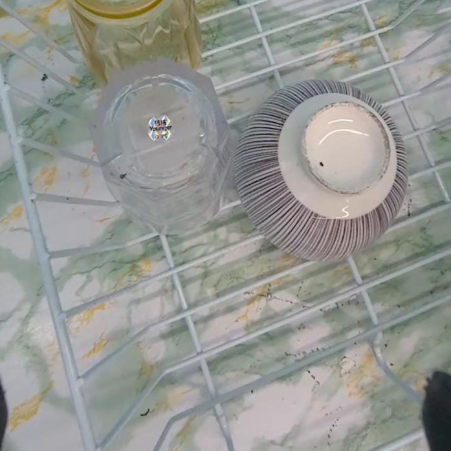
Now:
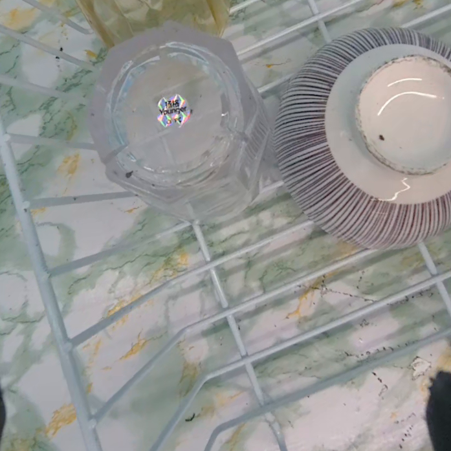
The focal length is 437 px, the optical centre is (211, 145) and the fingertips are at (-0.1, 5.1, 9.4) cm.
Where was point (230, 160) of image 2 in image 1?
[204, 171]
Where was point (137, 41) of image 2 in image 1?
[134, 71]
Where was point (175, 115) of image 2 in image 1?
[162, 132]
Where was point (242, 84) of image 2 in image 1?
[218, 112]
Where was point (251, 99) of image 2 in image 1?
[224, 124]
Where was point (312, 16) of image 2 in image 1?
[269, 66]
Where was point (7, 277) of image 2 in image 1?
out of view
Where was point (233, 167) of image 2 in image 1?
[207, 176]
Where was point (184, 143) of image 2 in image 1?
[167, 156]
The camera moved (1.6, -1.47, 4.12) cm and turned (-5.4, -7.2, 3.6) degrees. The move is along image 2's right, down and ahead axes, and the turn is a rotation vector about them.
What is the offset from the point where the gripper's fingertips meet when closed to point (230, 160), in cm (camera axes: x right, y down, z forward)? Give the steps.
In image 1: (204, 171)
Lens distortion: small
Corrected for the turn = (204, 171) rotated by (5.4, 7.2, -3.6) degrees = (259, 128)
Parallax in y = 128 - 160 = -32 px
Pixels from centre = 128 - 145 = -17 px
Depth = (focal length · move down - pixels from centre · move ahead) / parallax = (437 · (-1.47) - (-17) · 4.12) / (-32) = (-642.39 - (-70.04)) / (-32) = -572.35 / (-32) = 17.9 cm
Right of the camera = (x - centre x) · depth / focal length = (230 - 211) · 17.9 / 437 = 0.8 cm
Down from the camera = (y - centre y) · depth / focal length = (160 - 145) · 17.9 / 437 = 0.6 cm
From the fingertips = (right, down, depth) - fingertips = (0.8, 0.6, 17.9) - (-0.1, 5.1, 9.4) = (0.9, -4.5, 8.5) cm
Would closing now pinch that exact spot? no
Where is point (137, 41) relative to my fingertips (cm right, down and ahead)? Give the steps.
In image 1: (134, 71)
Lens distortion: small
Corrected for the turn = (134, 71) rotated by (5.4, 7.2, -3.6) degrees = (183, 33)
Parallax in x = 183 - 137 = 46 px
Pixels from centre = 183 - 211 = -28 px
Depth = (focal length · move right - pixels from centre · move ahead) / parallax = (437 · 1.6 - (-28) · 4.12) / 46 = (699.2 - (-115.36)) / 46 = 814.56 / 46 = 17.7 cm
Right of the camera ≈ -3.0 cm
Down from the camera ≈ -4.0 cm
From the fingertips = (right, down, depth) - fingertips = (-3.0, -4.0, 17.7) - (-0.1, 5.1, 9.4) = (-2.9, -9.1, 8.3) cm
Would closing now pinch that exact spot? no
